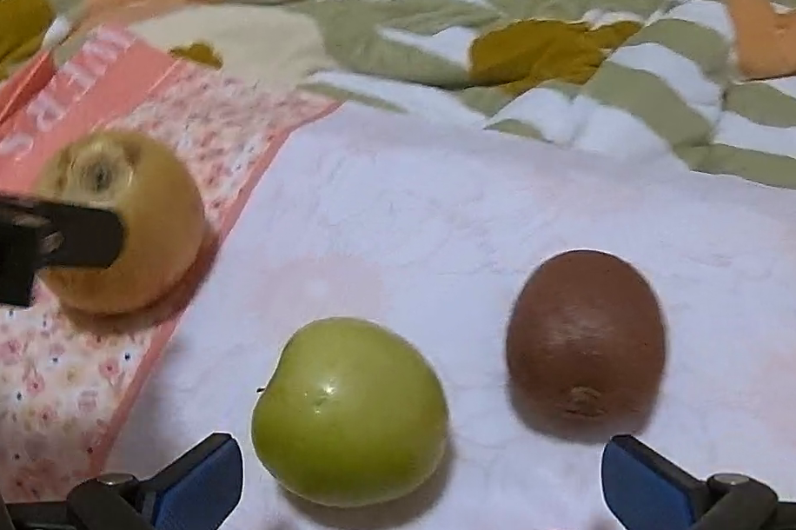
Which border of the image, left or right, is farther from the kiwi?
Left.

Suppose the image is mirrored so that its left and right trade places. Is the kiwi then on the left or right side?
Left.

